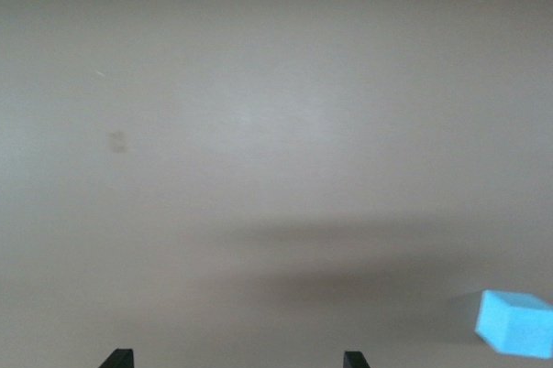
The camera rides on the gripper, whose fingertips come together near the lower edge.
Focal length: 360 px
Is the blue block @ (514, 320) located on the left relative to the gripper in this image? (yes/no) no
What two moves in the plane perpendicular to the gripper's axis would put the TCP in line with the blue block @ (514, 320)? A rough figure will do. right 0.33 metres; down 0.09 metres
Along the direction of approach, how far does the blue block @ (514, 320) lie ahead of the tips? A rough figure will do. 0.28 metres
